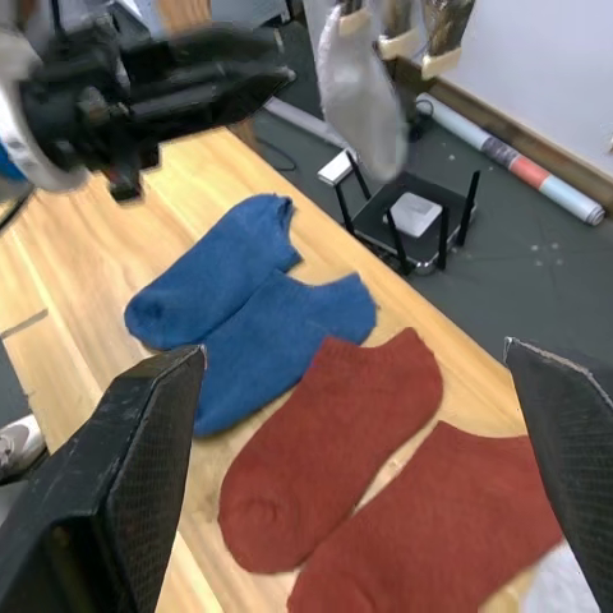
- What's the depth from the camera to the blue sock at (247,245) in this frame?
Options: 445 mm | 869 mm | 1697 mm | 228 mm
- 445 mm
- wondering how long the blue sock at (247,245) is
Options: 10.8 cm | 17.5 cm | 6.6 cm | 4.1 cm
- 17.5 cm
